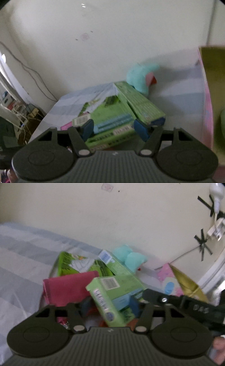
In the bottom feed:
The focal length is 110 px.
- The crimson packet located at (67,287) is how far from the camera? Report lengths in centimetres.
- ~14.4 centimeters
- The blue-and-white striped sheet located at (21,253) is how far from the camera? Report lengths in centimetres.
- ~19.7 centimeters
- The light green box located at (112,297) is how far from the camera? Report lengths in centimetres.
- ~12.7 centimeters
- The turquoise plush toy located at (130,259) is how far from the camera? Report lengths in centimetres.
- ~30.4 centimeters
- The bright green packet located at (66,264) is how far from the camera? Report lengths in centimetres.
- ~20.7 centimeters
